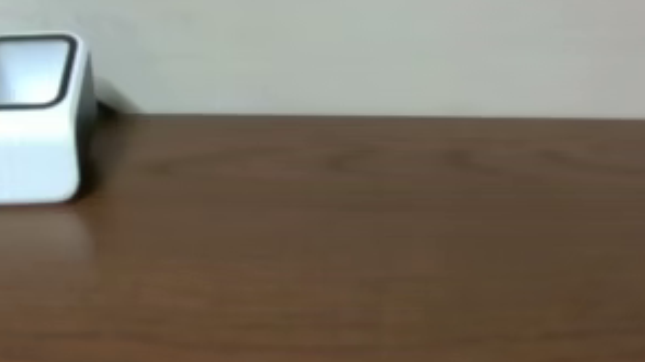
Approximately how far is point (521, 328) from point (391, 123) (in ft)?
0.88

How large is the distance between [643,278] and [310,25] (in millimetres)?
310

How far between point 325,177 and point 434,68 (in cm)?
14.6

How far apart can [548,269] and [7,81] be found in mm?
378

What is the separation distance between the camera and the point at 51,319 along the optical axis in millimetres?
371

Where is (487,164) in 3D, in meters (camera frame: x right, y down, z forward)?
(0.122, -0.012, 0.544)

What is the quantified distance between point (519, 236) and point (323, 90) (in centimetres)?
22.4

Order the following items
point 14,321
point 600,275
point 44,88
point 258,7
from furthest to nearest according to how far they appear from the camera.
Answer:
point 258,7
point 44,88
point 600,275
point 14,321

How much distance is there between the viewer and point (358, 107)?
612 millimetres

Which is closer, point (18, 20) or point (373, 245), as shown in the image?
point (373, 245)

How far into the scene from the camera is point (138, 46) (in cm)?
58.8

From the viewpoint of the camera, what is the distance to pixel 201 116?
2.024 ft

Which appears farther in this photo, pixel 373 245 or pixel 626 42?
pixel 626 42

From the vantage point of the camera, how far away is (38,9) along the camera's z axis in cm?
57.4

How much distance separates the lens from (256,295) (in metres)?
0.40

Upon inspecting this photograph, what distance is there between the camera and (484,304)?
394mm

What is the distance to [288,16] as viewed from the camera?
57.6cm

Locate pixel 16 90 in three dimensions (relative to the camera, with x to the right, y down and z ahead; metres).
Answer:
(-0.211, -0.062, 0.476)

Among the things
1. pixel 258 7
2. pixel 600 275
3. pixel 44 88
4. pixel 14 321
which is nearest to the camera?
pixel 14 321

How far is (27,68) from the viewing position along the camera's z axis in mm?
491

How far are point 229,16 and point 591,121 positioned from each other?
0.31m

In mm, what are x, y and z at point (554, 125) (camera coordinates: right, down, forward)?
(191, -45, 607)
